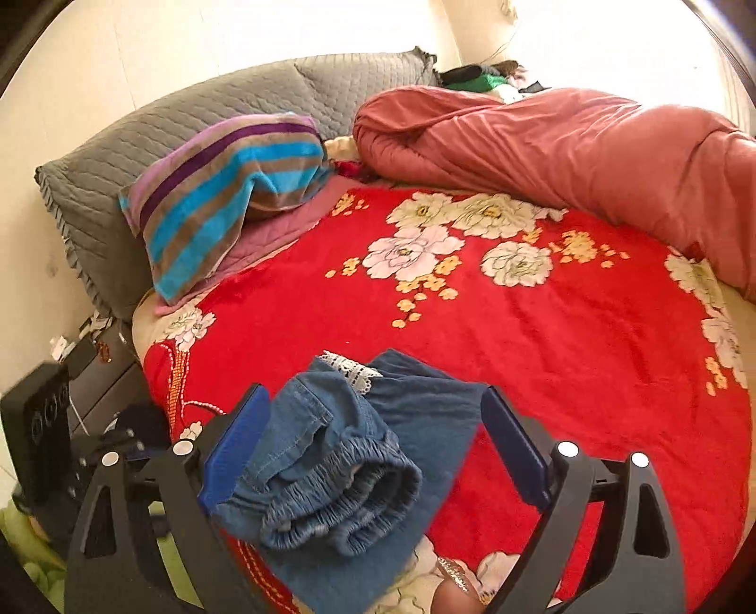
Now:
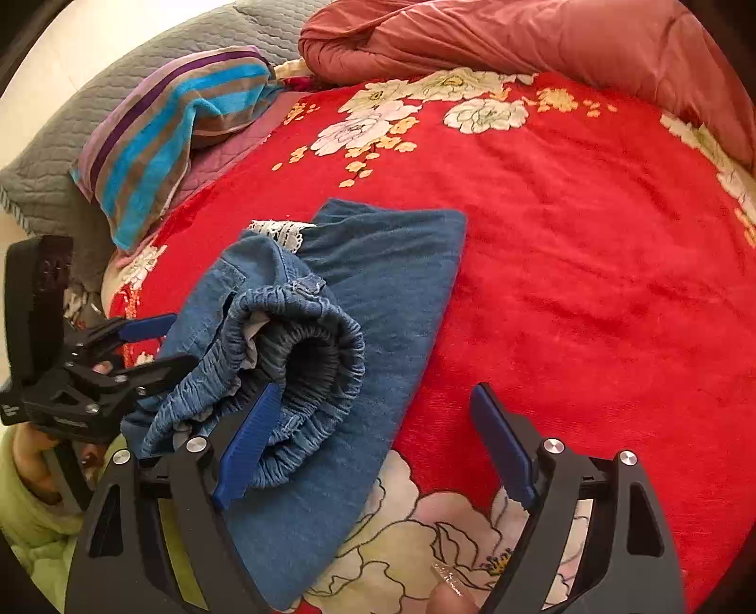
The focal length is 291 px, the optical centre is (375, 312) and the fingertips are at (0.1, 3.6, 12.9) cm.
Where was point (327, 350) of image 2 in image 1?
[395, 478]
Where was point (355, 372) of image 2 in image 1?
[413, 495]
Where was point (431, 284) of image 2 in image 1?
[462, 441]
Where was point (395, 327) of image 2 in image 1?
[436, 466]
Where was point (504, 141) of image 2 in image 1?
[528, 302]
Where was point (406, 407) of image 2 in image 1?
[436, 513]
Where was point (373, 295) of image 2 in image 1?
[422, 441]
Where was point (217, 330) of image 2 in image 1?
[309, 451]
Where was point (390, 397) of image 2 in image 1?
[428, 507]
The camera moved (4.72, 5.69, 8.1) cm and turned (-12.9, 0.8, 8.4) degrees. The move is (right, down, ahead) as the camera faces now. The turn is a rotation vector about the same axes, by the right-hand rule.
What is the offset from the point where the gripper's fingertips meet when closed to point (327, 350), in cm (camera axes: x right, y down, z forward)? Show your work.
Same point in image 1: (395, 478)
Lens distortion: too large to triangulate
Depth ≈ 11.6 cm
Right of the camera = (x - centre x) · depth / focal length = (327 - 375) · 11.6 / 291 = -1.9 cm
Down from the camera = (y - centre y) · depth / focal length = (350 - 312) · 11.6 / 291 = 1.5 cm
From the fingertips = (right, down, depth) - fingertips = (-1.9, 1.5, 11.6) - (0.1, 3.6, 12.9) = (-2.0, -2.1, -1.3) cm
Is that point where the fingertips would close? no
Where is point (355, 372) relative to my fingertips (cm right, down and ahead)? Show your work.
Same point in image 1: (413, 495)
Lens distortion: too large to triangulate
Depth ≈ 11.6 cm
Right of the camera = (x - centre x) · depth / focal length = (355 - 375) · 11.6 / 291 = -0.8 cm
Down from the camera = (y - centre y) · depth / focal length = (372 - 312) · 11.6 / 291 = 2.4 cm
From the fingertips = (right, down, depth) - fingertips = (-0.8, 2.4, 11.6) - (0.1, 3.6, 12.9) = (-0.9, -1.2, -1.3) cm
Is that point where the fingertips would close? maybe
